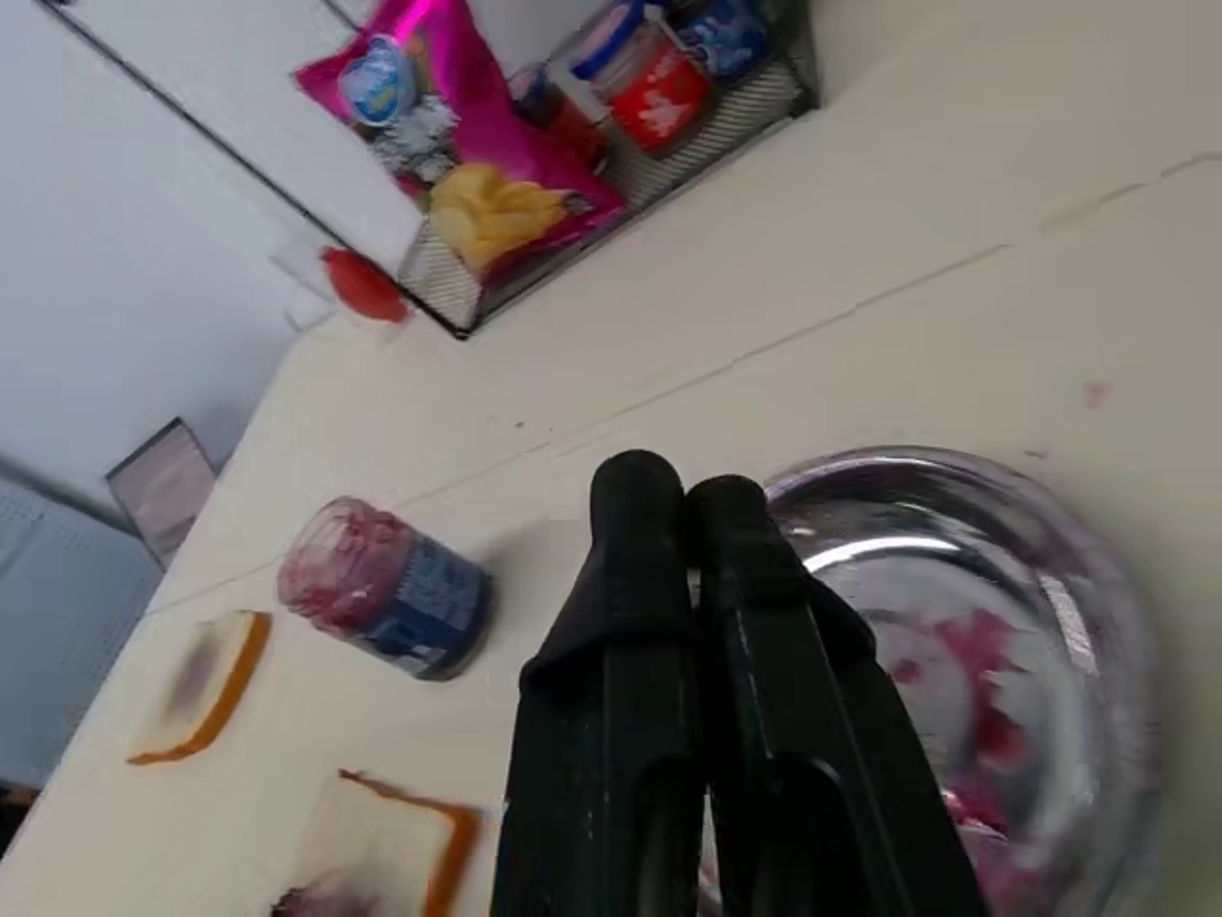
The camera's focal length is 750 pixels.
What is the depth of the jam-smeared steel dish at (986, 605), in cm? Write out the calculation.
True size: about 11.2 cm
Edge pixels: (898, 447), (1135, 874)
Apparent size = sqrt((1135 - 898)^2 + (874 - 447)^2) = 488 px
Distance from the camera = focal length * true size / apparent size = 750 * 11.2 / 488 = 17.2 cm
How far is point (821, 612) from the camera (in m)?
0.073
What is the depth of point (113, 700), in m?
0.715
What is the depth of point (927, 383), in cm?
25.4
